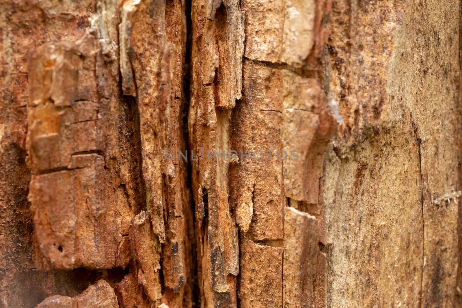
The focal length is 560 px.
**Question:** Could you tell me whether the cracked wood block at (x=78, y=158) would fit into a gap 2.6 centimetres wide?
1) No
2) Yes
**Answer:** 1)

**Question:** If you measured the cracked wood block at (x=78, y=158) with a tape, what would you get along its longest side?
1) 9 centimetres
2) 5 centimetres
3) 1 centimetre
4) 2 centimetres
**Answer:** 1)

